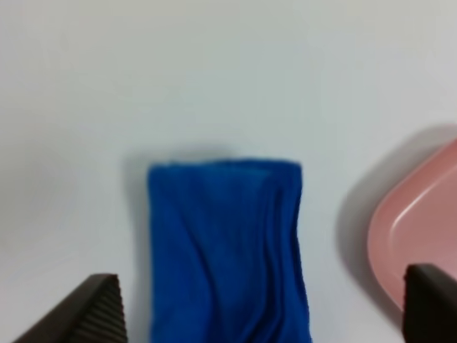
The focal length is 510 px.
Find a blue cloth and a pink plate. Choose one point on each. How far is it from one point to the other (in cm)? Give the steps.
Blue cloth: pixel (229, 299), depth ≈ 31.0 cm
Pink plate: pixel (444, 218), depth ≈ 33.5 cm
Gap across the image ≈ 14.7 cm
Depth gap = 33.5 - 31.0 = 2.5 cm
Total distance = √(gap across the image² + depth gap²) = √(14.7² + 2.5²) = 14.9 cm
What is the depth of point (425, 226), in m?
0.333
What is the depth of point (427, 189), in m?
0.337
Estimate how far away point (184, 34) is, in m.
0.337
